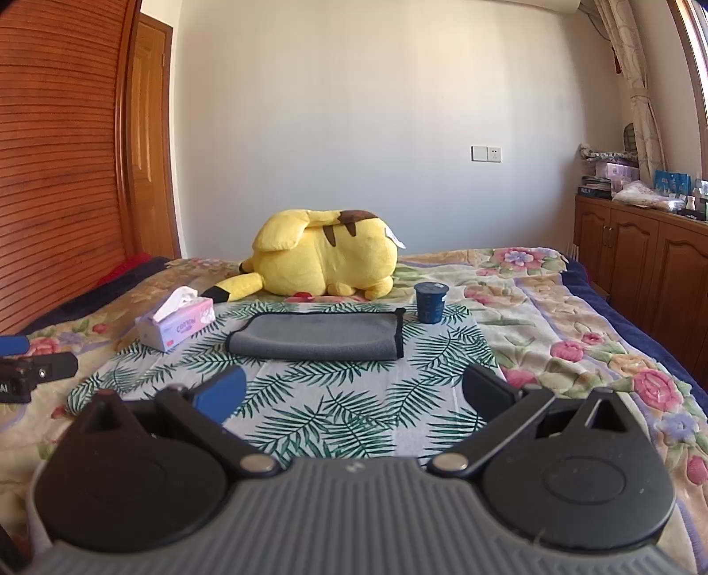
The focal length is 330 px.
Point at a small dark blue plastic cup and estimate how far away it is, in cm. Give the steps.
Pixel: (430, 303)
Opposite edges: (431, 282), (431, 323)
Apparent size = 323 - 282 = 41 px
Real size ≈ 7.8 cm
Distance = focal length × real size / apparent size = 330 × 7.8 / 41 = 62.8 cm
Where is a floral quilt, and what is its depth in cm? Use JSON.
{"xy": [575, 319], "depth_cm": 60.2}
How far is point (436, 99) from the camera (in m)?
1.47
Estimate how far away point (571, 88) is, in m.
1.30
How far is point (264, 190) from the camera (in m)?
1.75
